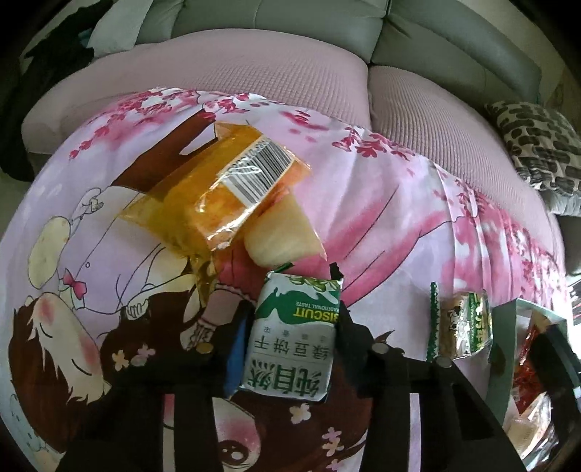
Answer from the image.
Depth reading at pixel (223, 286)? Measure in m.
The range from the camera to pixel (223, 286) is 0.121 metres.
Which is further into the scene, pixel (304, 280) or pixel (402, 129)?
Of the two, pixel (304, 280) and pixel (402, 129), the farther is pixel (402, 129).
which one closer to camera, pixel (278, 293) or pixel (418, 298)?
Of pixel (278, 293) and pixel (418, 298), the one in front from the camera's view is pixel (278, 293).
